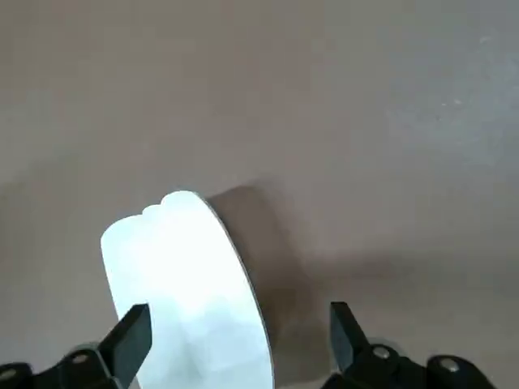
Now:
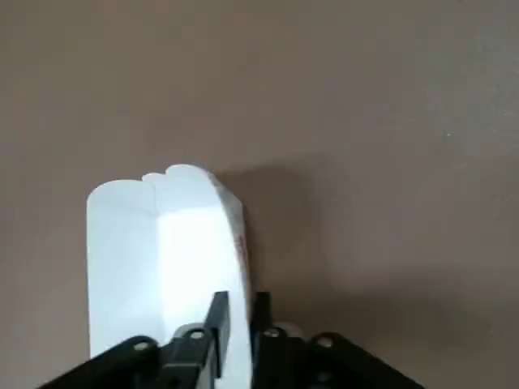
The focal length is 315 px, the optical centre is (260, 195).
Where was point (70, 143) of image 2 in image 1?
[84, 164]
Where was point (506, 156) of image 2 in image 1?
[417, 206]
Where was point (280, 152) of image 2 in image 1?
[259, 189]
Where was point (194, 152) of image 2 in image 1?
[192, 182]
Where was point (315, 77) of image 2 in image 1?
[288, 132]
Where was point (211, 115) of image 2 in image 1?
[206, 153]
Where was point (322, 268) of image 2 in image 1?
[288, 279]
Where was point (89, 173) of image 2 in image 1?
[102, 191]
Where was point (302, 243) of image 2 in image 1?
[275, 260]
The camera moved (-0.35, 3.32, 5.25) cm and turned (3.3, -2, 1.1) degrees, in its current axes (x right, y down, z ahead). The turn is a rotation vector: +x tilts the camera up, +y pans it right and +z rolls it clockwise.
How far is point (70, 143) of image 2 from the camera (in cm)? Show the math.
Match in image 1: (84, 164)
Lens distortion: small
With the camera's turn undone = (84, 164) rotated by (-3.3, 2, -1.1) degrees = (98, 186)
Disparity in y = 186 - 143 = 43 px
Pixels from centre = 186 - 195 = -9 px
Depth = (focal length · move down - pixels from centre · move ahead) / disparity = (315 · 3.32 - (-9) · 5.25) / 43 = (1045.8 - (-47.25)) / 43 = 1093.05 / 43 = 25.4 cm
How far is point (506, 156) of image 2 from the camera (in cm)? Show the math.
Match in image 1: (417, 206)
Lens distortion: small
With the camera's turn undone = (417, 206) rotated by (-3.3, 2, -1.1) degrees = (432, 221)
Disparity in x = 432 - 506 = -74 px
Pixels from centre = 432 - 260 = 172 px
Depth = (focal length · move right - pixels from centre · move ahead) / disparity = (315 · (-0.35) - 172 · 5.25) / (-74) = (-110.25 - 903) / (-74) = -1013.25 / (-74) = 13.7 cm
